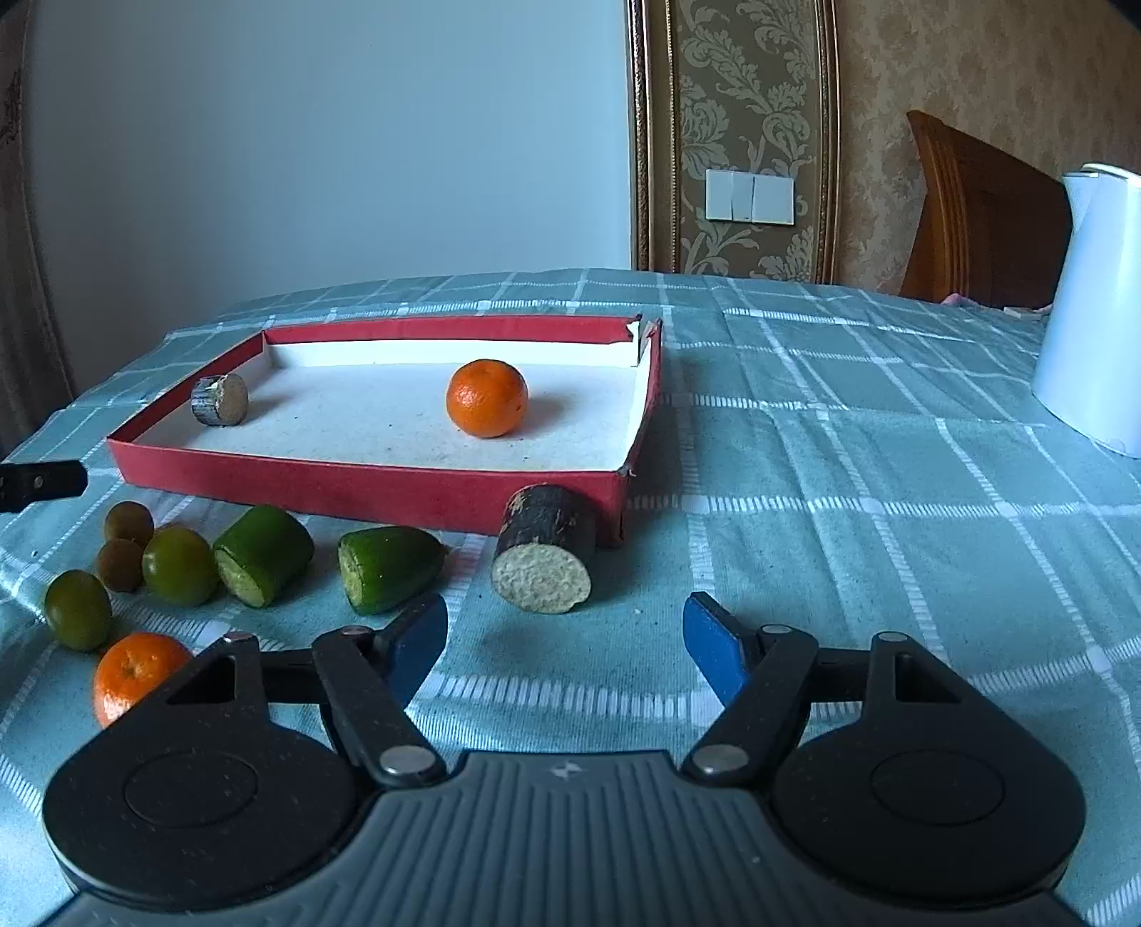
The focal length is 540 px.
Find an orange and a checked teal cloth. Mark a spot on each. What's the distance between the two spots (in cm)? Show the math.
Orange: pixel (485, 391), depth ≈ 27.0 cm
Checked teal cloth: pixel (853, 465), depth ≈ 25.5 cm
Offset in the image plane ≈ 19.8 cm
Depth offset = 27.0 − 25.5 = 1.5 cm
Straight-line distance = √(offset in the image plane² + depth offset²) = √(19.8² + 1.5²) = 19.9 cm
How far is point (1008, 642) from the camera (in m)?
0.15
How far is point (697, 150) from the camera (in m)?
0.74
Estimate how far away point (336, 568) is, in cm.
20.4
